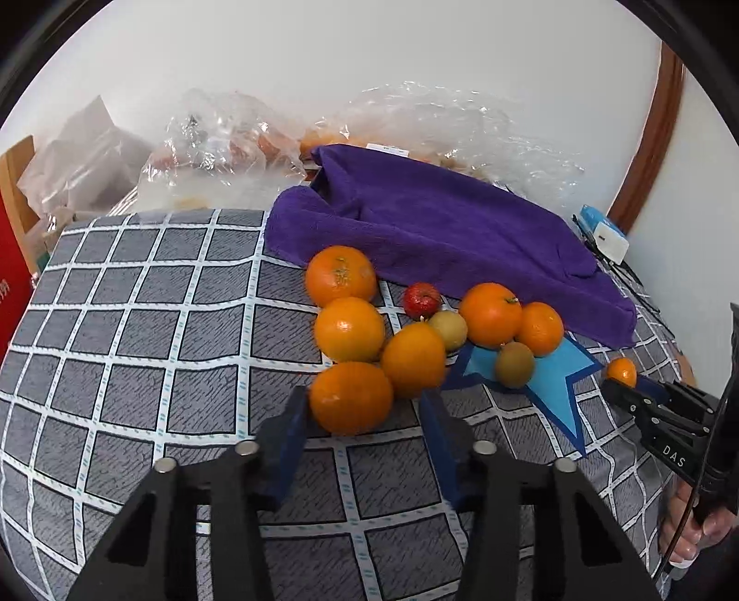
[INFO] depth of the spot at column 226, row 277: 16.6 centimeters.
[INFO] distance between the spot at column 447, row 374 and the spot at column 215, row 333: 12.8 centimeters.
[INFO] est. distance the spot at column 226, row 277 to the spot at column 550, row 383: 22.8 centimeters.
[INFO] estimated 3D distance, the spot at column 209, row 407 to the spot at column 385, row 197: 25.1 centimeters.
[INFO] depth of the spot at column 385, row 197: 27.5 centimeters.
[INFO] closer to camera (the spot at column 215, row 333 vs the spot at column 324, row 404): The spot at column 324, row 404.
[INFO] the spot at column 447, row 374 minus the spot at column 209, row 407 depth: 4.2 centimeters.
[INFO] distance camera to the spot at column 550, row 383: 16.2 centimeters.
